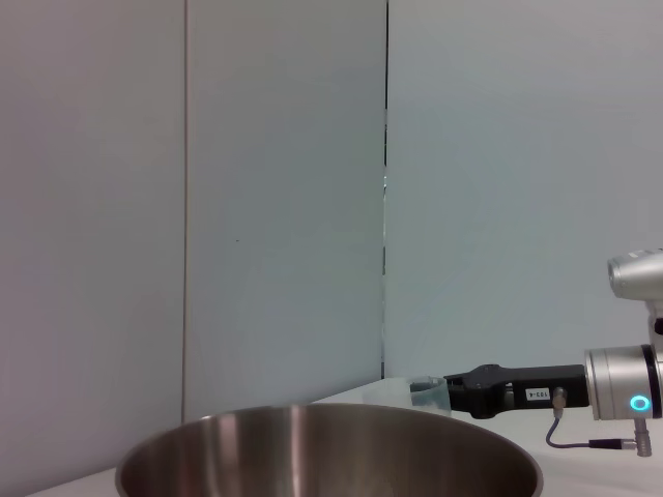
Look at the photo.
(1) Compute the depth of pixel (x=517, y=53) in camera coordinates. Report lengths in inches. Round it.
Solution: 33 inches
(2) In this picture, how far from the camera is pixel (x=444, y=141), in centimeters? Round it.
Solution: 90 centimeters
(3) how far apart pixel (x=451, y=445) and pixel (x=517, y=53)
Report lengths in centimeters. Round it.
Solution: 61 centimeters
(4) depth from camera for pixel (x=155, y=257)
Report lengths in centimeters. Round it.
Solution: 61 centimeters
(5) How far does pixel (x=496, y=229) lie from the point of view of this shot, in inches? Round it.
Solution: 34 inches
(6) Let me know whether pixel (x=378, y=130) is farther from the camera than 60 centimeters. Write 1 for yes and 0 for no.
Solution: 1
